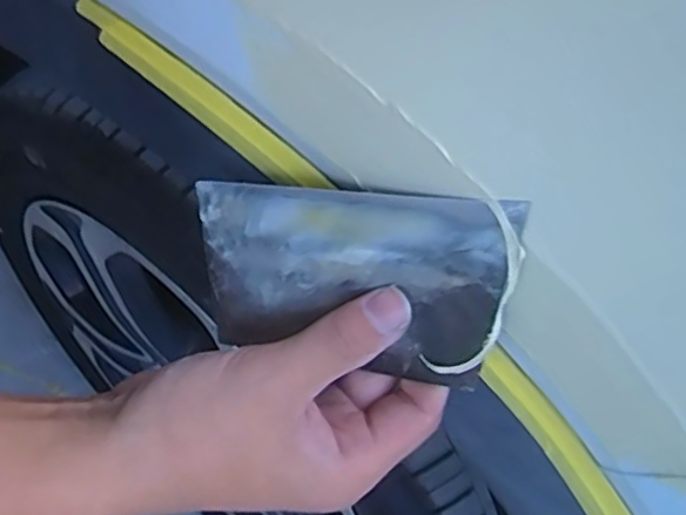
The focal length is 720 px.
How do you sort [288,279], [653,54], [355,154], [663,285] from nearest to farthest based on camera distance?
[653,54]
[663,285]
[355,154]
[288,279]

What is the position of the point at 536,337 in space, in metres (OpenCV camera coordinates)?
(0.071, 0.029, 0.268)

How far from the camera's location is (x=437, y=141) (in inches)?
9.63

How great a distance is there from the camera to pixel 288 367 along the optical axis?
25.7cm

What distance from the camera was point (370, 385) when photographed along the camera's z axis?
29.2 centimetres

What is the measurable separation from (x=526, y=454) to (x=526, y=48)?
17.5 cm

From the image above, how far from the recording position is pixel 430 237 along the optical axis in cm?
26.0

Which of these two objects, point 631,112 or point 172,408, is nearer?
point 631,112

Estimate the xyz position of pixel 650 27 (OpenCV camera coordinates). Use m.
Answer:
(0.089, -0.066, 0.209)

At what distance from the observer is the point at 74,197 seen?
540mm

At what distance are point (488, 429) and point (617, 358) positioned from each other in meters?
0.081

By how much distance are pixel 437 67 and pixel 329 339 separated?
103mm

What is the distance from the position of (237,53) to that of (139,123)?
9.5cm

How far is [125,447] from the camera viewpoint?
0.252m

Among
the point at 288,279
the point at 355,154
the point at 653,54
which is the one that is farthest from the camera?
the point at 288,279

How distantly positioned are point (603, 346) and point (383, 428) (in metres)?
0.085

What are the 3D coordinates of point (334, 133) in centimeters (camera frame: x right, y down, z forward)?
(-0.3, -4.7, 27.0)

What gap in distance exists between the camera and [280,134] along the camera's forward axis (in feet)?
0.962

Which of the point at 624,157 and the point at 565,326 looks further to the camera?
the point at 565,326

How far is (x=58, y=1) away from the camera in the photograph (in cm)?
33.8

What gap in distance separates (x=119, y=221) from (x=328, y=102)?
294 millimetres

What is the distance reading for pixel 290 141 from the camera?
29.0 centimetres
